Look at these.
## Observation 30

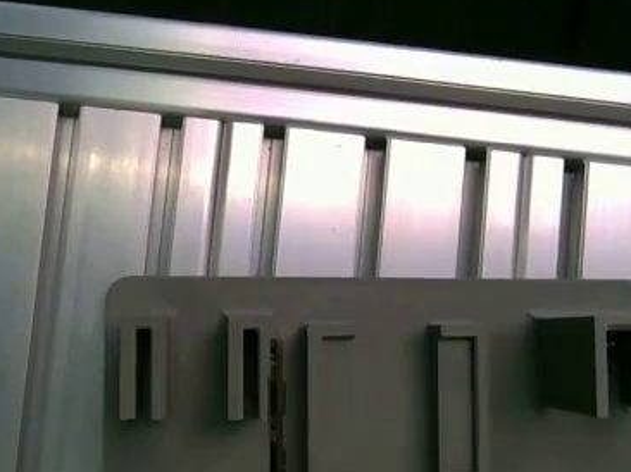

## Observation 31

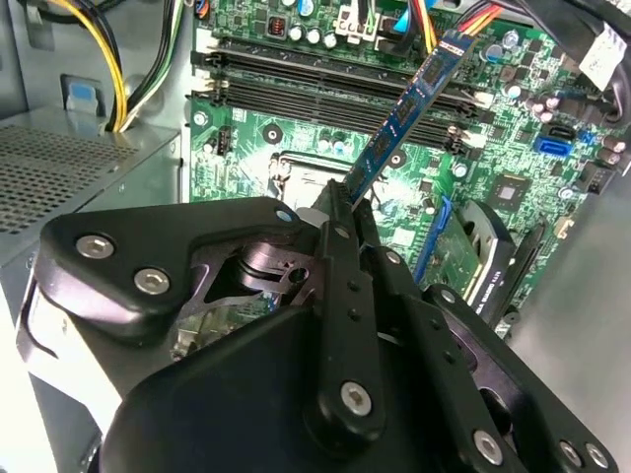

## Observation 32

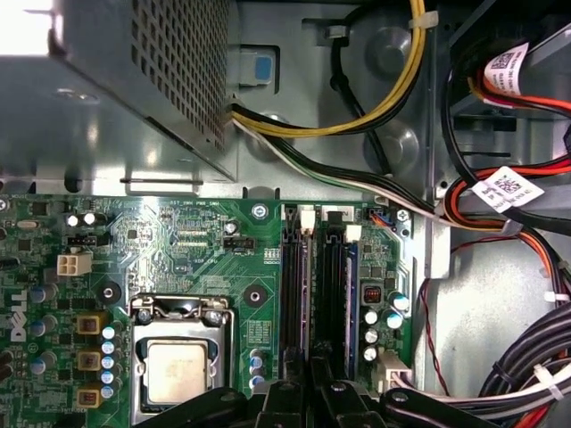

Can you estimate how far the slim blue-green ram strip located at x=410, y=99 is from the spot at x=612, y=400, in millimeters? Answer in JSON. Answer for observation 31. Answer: {"answer_mm": 186}
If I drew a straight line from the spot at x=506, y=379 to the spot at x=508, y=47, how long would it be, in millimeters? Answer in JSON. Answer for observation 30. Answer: {"answer_mm": 978}
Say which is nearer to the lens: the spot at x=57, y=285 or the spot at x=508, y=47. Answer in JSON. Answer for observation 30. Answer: {"answer": "spot at x=57, y=285"}
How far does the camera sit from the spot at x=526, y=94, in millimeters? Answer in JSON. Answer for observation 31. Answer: {"answer_mm": 209}
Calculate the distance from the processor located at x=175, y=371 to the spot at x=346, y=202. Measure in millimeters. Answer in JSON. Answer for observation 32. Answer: {"answer_mm": 121}
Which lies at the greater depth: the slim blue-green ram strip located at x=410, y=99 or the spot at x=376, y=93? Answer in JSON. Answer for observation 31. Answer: {"answer": "spot at x=376, y=93"}
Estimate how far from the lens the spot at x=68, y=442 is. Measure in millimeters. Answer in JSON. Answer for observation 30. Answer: {"answer_mm": 236}
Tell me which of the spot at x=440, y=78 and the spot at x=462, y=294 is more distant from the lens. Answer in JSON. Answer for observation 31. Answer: {"answer": "spot at x=462, y=294"}
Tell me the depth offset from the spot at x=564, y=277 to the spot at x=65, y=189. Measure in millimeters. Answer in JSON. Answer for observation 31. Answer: {"answer_mm": -86}
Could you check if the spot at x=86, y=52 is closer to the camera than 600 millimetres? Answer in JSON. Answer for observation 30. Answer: {"answer": true}
